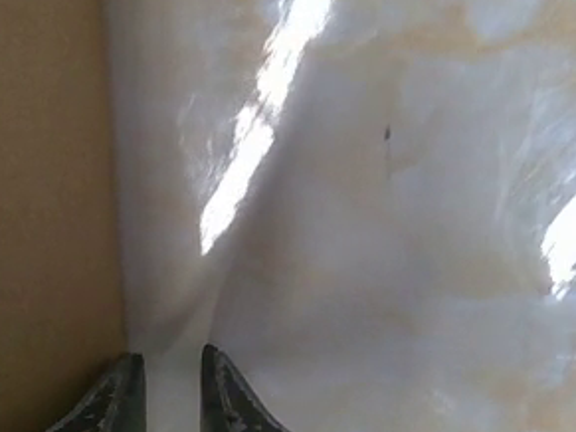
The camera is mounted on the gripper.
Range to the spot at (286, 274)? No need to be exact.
About 14 cm.
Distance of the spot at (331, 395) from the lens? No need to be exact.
15 cm, roughly.
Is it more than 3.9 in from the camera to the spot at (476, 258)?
Yes.
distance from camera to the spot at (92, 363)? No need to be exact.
It's about 14 cm away.
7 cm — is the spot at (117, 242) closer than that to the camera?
No.
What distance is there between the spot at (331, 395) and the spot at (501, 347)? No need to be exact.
Somewhere around 3 cm.
